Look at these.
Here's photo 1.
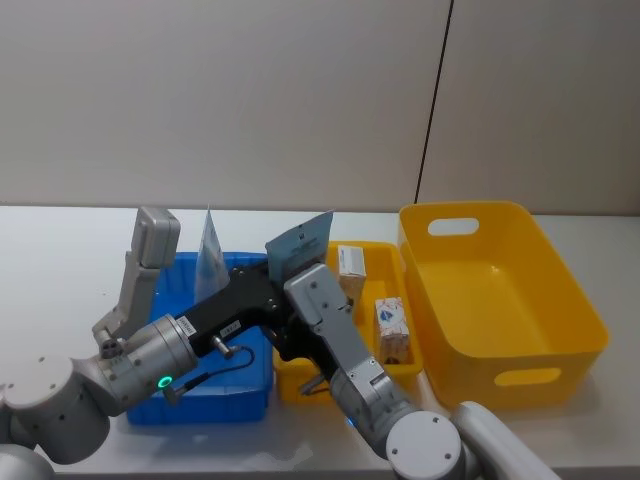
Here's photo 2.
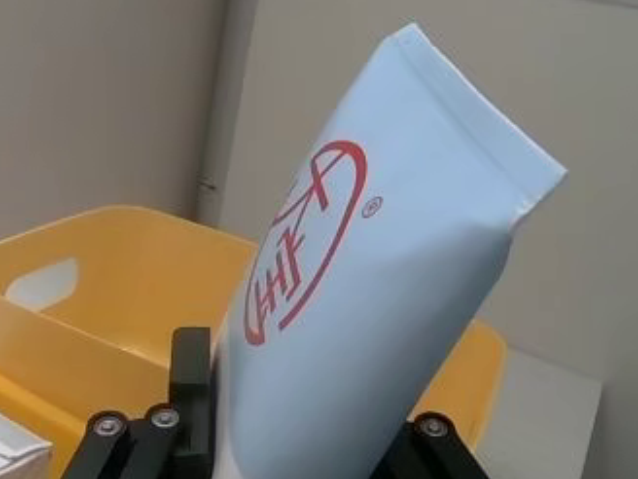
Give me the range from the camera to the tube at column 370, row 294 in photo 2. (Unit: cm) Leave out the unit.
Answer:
12.2
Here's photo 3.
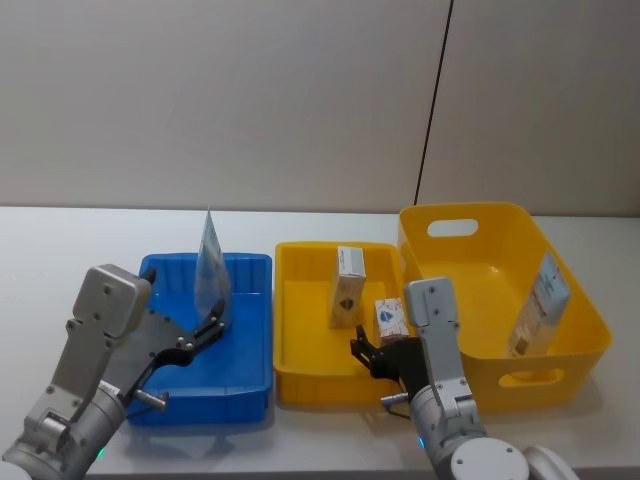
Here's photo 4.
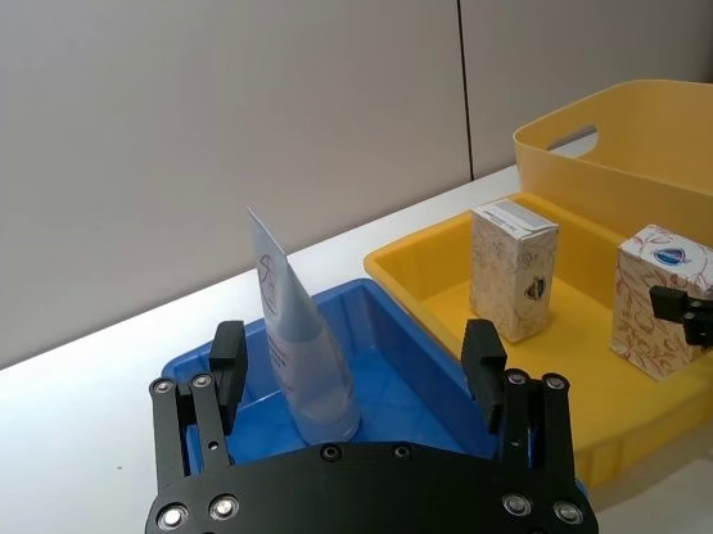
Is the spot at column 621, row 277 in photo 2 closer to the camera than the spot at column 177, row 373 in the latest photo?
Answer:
No
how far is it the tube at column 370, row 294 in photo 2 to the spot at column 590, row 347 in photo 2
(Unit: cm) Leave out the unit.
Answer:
64.0
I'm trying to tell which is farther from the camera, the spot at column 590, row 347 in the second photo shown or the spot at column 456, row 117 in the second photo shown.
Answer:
spot at column 590, row 347 in the second photo shown
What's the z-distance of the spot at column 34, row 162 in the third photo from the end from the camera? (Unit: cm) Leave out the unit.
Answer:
60.5
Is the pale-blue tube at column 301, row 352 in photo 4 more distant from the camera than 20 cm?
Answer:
Yes
